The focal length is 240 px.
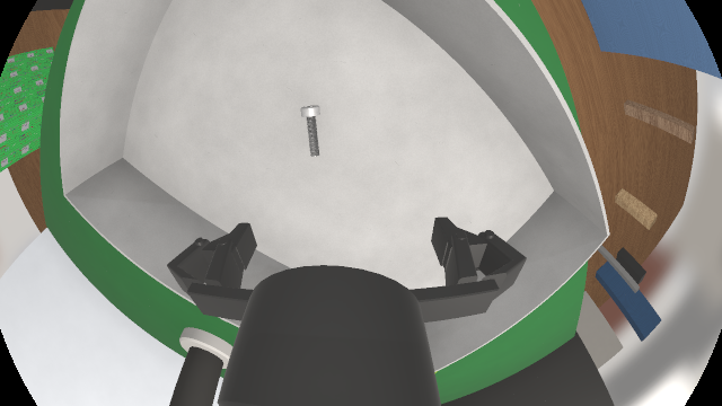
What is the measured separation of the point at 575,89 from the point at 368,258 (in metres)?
1.453

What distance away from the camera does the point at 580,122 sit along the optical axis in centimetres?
88.1

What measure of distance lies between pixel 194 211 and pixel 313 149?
0.102 metres

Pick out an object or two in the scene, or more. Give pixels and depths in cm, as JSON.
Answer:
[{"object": "bolt", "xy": [311, 123], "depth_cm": 11.2}, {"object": "bin", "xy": [382, 135], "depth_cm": 12.3}]

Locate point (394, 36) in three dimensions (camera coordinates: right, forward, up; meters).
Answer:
(0.016, 0.097, 0.082)

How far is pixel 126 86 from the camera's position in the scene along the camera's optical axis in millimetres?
83

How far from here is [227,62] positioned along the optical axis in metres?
0.097

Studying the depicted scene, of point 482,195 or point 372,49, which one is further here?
point 482,195

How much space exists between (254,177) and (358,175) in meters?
0.062

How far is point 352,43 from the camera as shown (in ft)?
0.323

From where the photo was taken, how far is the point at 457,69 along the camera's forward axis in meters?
0.105

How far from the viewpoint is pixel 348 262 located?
16.6cm

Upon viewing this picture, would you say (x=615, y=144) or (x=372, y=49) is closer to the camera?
(x=372, y=49)

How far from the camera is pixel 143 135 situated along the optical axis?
110 mm

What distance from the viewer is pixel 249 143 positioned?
12.1cm

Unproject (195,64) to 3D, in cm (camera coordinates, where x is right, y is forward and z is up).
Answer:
(-9.3, 9.5, 7.8)

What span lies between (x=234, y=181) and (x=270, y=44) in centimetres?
8.2

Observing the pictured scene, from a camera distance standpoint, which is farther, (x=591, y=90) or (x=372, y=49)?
(x=591, y=90)
